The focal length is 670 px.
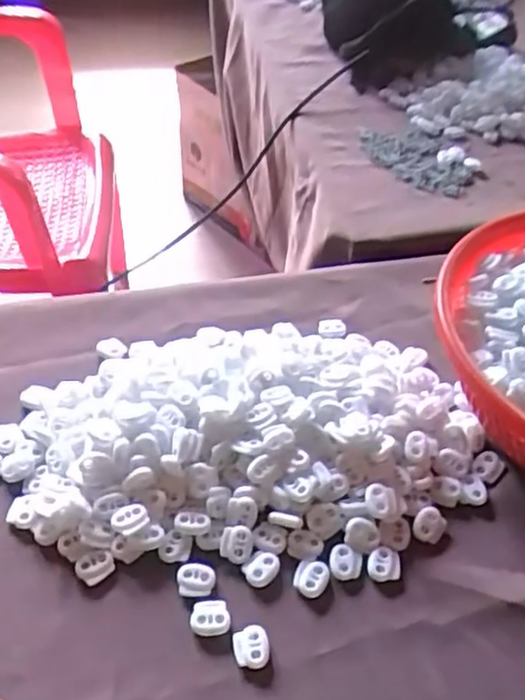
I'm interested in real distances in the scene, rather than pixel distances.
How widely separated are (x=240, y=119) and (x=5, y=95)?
3.170 ft

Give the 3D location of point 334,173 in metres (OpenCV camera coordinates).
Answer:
(0.072, -0.175, 0.676)

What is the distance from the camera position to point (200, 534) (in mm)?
410

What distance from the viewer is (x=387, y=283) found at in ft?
1.901

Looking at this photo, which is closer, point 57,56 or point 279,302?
point 279,302

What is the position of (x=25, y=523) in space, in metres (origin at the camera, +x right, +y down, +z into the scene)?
(-0.146, 0.107, 0.412)

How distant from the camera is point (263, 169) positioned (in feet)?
2.945

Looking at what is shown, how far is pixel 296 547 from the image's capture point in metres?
0.409

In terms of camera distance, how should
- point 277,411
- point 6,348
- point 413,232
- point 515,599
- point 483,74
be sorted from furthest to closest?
1. point 483,74
2. point 413,232
3. point 6,348
4. point 277,411
5. point 515,599

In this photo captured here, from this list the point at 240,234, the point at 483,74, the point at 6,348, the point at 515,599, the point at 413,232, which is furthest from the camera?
the point at 240,234

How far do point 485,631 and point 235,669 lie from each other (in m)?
0.144

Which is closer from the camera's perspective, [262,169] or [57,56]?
[262,169]

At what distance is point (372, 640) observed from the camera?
1.234 feet

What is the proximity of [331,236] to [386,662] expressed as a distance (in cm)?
39.4

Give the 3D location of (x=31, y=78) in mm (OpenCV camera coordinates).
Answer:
(-546, -640, 1622)

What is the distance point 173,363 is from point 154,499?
106mm

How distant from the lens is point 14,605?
0.383 meters

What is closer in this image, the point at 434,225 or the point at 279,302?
the point at 279,302

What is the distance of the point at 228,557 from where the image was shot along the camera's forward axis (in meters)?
0.406

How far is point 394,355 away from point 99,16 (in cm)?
145.7

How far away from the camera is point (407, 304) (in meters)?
0.559

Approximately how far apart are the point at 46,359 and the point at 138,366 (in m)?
0.079

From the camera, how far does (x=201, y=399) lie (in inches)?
17.81
